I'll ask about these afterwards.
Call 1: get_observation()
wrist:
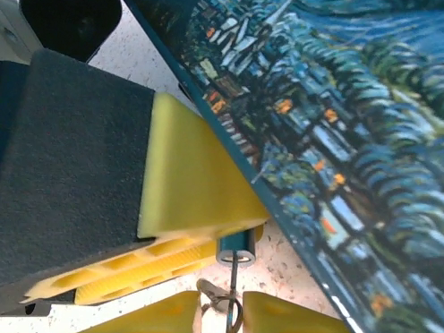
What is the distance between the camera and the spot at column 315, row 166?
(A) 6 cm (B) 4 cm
A
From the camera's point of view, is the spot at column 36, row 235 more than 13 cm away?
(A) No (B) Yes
A
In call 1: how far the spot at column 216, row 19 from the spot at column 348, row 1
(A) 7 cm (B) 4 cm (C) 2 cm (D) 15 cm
B
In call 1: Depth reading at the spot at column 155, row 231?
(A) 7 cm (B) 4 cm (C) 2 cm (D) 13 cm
A
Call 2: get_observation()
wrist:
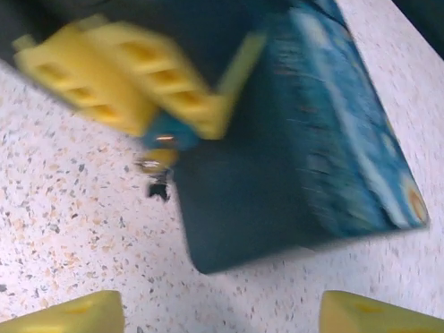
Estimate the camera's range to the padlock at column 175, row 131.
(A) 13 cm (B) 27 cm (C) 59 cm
A
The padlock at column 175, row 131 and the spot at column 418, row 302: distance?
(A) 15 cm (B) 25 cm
B
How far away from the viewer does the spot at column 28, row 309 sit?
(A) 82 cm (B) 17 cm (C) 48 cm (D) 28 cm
B
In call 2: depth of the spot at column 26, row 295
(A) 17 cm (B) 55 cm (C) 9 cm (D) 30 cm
A
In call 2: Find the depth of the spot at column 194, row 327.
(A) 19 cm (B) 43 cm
A
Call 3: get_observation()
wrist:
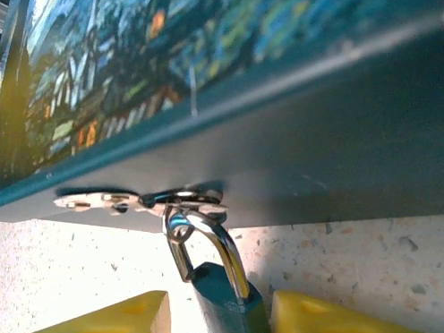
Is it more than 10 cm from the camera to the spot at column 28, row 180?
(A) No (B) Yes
A
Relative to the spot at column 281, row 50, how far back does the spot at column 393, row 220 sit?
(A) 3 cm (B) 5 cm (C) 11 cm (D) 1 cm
B
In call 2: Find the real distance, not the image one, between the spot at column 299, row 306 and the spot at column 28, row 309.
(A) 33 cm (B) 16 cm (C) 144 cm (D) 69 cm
B
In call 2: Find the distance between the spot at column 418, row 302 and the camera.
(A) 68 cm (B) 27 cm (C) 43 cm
B
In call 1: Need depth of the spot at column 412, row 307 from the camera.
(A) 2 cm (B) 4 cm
B
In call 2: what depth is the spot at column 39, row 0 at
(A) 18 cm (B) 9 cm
B
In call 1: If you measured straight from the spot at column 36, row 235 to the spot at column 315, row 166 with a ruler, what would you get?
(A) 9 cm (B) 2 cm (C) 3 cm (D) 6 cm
D
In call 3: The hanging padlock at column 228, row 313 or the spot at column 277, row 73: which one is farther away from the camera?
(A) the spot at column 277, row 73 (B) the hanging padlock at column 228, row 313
B
